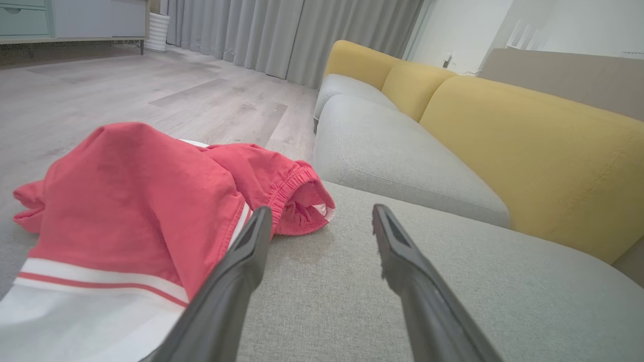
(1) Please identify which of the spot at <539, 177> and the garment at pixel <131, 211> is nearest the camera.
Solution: The garment at pixel <131, 211>.
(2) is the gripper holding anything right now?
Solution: no, there's nothing between its fingers.
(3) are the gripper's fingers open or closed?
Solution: the gripper is open, with a clear gap between its fingers.
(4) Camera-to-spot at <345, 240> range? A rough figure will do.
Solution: 320 millimetres.
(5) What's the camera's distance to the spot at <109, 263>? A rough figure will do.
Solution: 163 millimetres.
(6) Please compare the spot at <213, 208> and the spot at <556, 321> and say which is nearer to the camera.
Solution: The spot at <213, 208>.
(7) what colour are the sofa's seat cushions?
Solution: the seat cushions are light grey.
